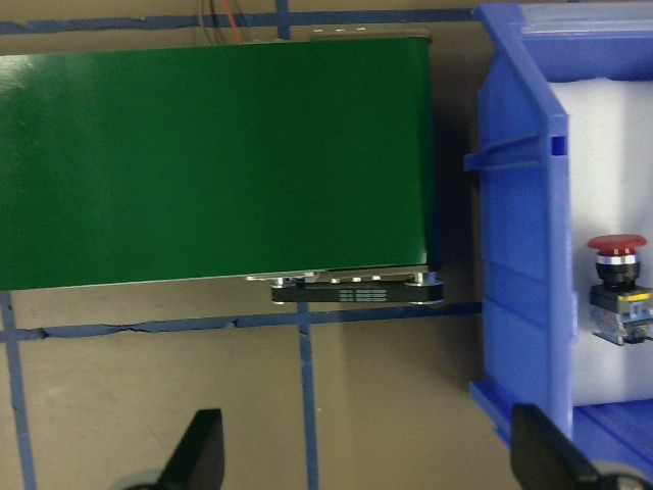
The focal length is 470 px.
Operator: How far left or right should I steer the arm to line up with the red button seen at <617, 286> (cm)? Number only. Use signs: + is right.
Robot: 20.3
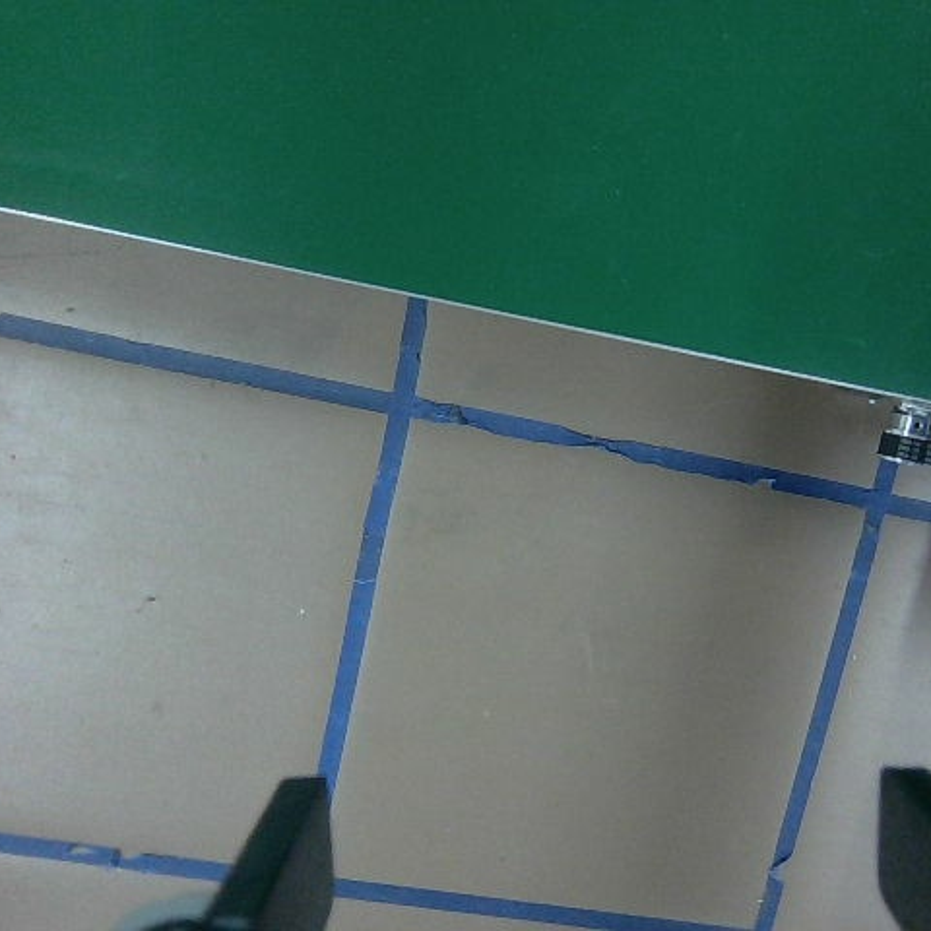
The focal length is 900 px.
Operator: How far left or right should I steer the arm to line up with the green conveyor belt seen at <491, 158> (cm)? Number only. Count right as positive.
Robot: -2.7
